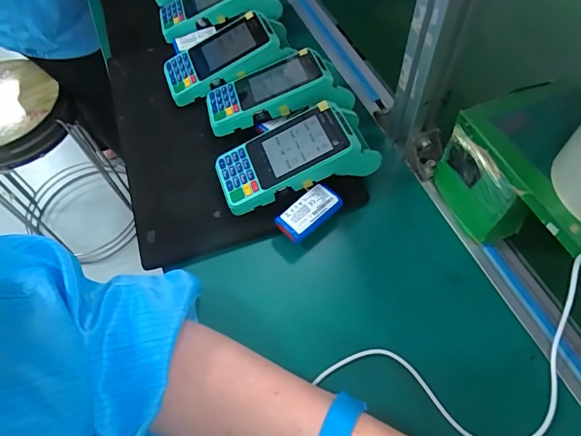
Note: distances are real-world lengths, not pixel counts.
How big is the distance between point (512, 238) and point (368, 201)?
15.0 cm

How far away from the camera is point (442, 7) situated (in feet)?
1.070

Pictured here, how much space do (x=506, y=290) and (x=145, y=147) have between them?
1.388 ft

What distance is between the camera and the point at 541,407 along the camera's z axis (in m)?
0.344

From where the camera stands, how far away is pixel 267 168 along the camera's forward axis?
435 mm

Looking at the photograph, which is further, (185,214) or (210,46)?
(210,46)

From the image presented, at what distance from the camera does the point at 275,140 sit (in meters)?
0.449

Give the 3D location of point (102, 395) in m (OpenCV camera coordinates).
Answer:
(-0.134, 0.126, 0.297)

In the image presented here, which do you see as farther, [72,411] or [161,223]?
[161,223]

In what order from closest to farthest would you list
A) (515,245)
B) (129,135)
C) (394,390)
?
(394,390), (515,245), (129,135)

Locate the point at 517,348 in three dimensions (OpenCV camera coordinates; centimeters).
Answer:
(20.6, 11.9, 38.0)

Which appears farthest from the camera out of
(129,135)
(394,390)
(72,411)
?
(129,135)

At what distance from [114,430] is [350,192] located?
30.8 centimetres

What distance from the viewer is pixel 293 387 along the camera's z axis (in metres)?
0.312

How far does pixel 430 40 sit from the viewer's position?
0.354 m

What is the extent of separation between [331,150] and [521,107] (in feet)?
0.569

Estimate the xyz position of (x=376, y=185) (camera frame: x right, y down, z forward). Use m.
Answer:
(0.098, -0.037, 0.479)

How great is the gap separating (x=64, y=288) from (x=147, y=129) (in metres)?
0.247

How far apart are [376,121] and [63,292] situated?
0.383m

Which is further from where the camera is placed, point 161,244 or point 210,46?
point 210,46

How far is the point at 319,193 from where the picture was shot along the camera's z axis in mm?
435

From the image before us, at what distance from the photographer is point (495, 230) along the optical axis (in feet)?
1.335

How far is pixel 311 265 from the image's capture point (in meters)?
0.433
